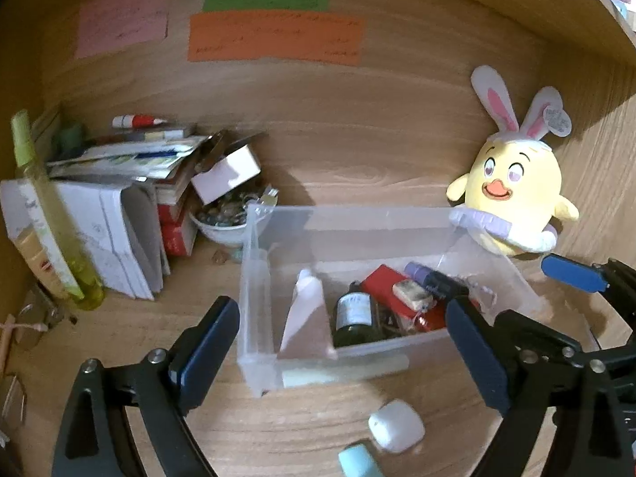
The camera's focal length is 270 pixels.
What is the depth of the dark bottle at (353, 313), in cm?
21.7
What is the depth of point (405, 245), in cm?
33.3
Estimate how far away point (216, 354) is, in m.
0.083
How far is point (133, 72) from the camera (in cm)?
22.2
